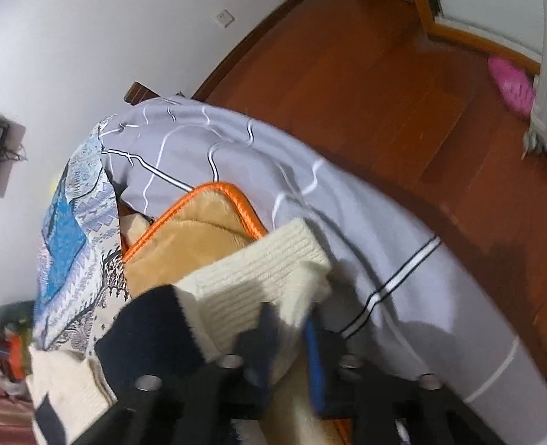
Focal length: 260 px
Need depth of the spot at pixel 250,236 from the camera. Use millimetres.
185 millimetres.

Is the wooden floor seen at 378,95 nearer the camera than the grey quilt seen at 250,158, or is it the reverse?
The grey quilt.

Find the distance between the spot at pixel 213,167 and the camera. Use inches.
8.6 inches.

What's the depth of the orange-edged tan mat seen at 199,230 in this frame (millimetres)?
195 millimetres.

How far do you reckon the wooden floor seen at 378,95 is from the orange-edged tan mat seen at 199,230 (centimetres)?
78.5 centimetres.

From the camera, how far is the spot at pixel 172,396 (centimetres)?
6.2 centimetres.

